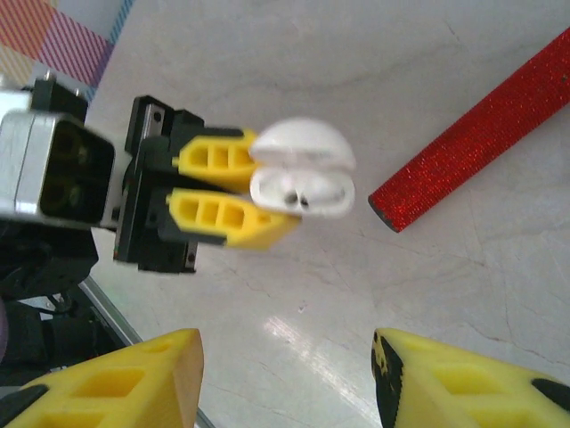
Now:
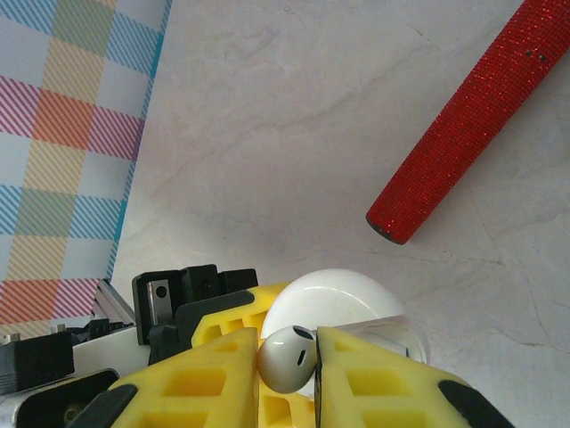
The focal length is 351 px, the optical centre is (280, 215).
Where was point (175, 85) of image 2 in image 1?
[161, 13]
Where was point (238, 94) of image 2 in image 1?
[238, 42]
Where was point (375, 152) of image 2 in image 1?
[382, 138]
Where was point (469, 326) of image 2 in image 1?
[443, 317]
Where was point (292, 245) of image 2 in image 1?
hidden
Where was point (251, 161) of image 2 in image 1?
[243, 118]
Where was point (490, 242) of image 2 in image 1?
[478, 244]
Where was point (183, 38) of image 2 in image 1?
out of view
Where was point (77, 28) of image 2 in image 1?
out of view
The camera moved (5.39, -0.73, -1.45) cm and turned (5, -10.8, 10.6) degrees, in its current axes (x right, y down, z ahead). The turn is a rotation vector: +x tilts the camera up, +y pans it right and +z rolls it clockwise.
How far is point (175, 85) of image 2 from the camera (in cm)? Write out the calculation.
Same point in image 1: (161, 13)
Lens distortion: small
Corrected for the turn = (161, 13) rotated by (-5, 10.8, -10.6) degrees = (205, 78)
Disparity in x = 205 - 175 = 30 px
Pixels from centre = 205 - 280 = -75 px
Depth = (focal length · move right - pixels from centre · move ahead) / disparity = (351 · 5.39 - (-75) · (-1.45)) / 30 = (1891.89 - 108.75) / 30 = 1783.14 / 30 = 59.4 cm
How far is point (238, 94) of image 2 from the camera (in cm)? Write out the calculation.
Same point in image 1: (238, 42)
Lens distortion: small
Corrected for the turn = (238, 42) rotated by (-5, 10.8, -10.6) degrees = (278, 84)
Disparity in x = 278 - 238 = 40 px
Pixels from centre = 278 - 280 = -2 px
Depth = (focal length · move right - pixels from centre · move ahead) / disparity = (351 · 5.39 - (-2) · (-1.45)) / 40 = (1891.89 - 2.9) / 40 = 1888.99 / 40 = 47.2 cm
